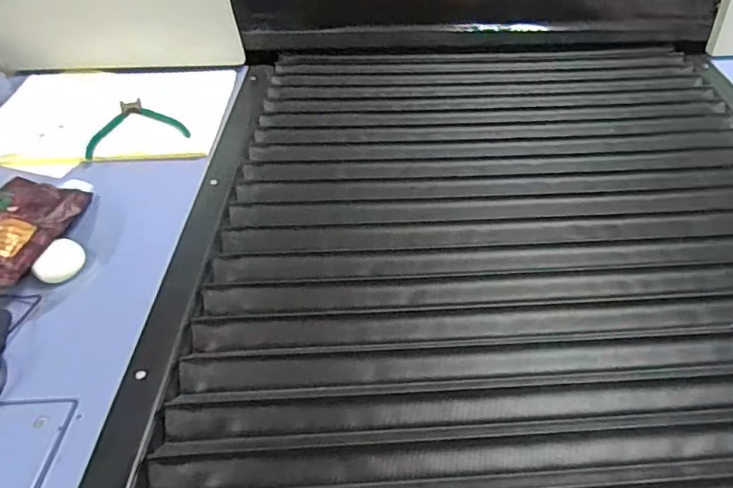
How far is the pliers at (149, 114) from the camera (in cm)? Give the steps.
Opposite edges: (83, 158), (191, 132)
True size across the view ≈ 15.3 cm
Apparent size = √((191 - 83)² + (158 - 132)²) = 111 px
Focal length ≈ 530 px
Depth = focal length × true size / apparent size = 530 × 15.3 / 111 = 73.1 cm
